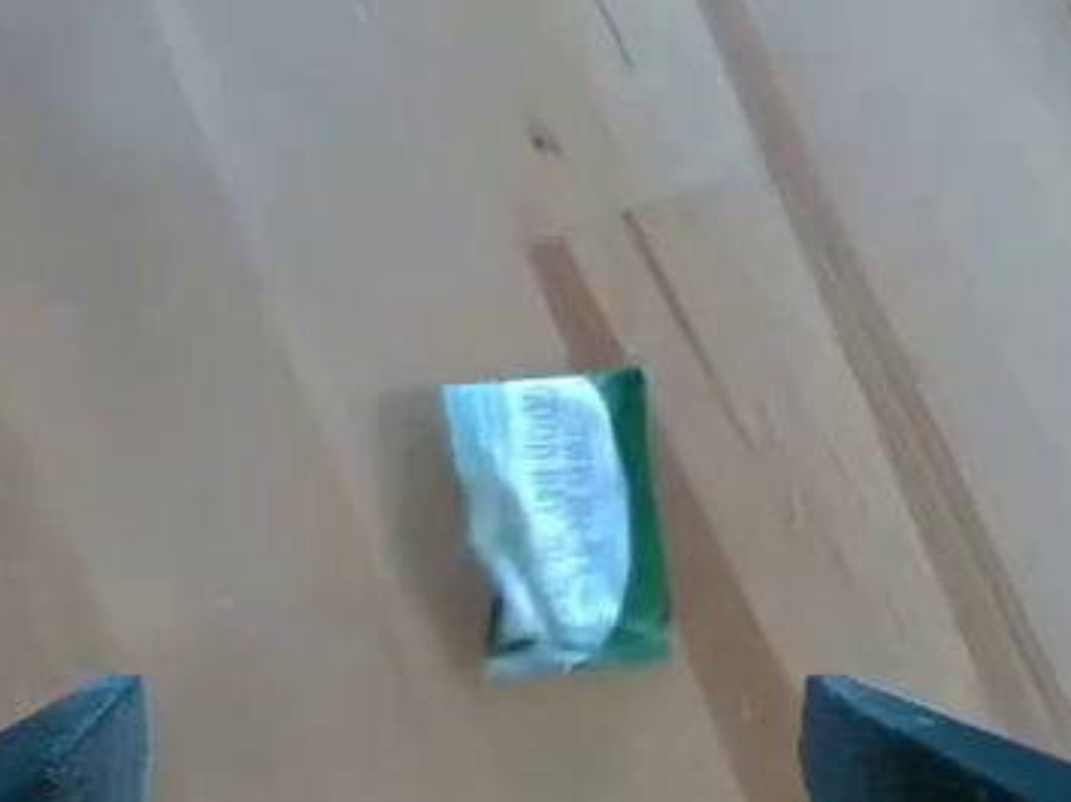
Tell me how wide the lone sachet at pixel (552,519) is.
(a) 3.3 centimeters
(b) 1.9 centimeters
(c) 5.7 centimeters
Answer:
a
Give the true size of the lone sachet at pixel (552,519) along its longest axis.
(a) 2.6 centimeters
(b) 4.9 centimeters
Answer:
b
